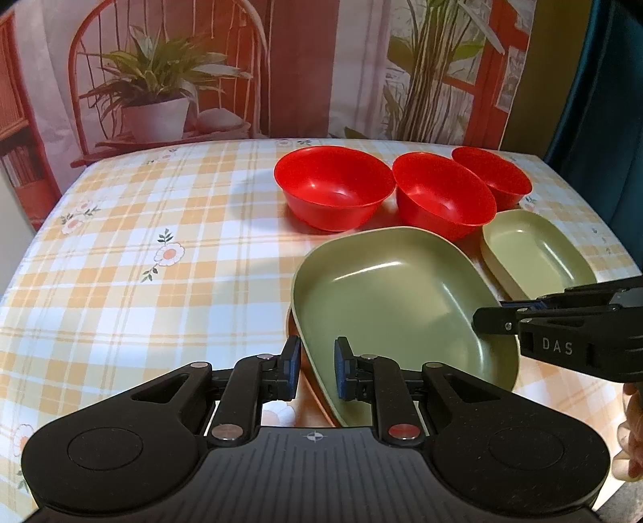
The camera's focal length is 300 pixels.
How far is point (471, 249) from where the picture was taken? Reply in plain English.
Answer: It's 26.5 cm away.
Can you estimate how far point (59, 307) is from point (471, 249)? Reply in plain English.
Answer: It comes to 39.3 cm.
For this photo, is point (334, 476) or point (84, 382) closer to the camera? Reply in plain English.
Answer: I'd say point (334, 476).
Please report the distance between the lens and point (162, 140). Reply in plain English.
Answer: Around 45.9 cm.
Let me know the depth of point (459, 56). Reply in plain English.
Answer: Looks like 37.6 cm.
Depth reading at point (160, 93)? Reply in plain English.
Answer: I'd estimate 39.3 cm.
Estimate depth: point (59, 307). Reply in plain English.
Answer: Looks like 19.9 cm.
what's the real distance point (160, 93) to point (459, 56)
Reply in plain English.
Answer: Roughly 51.2 cm.
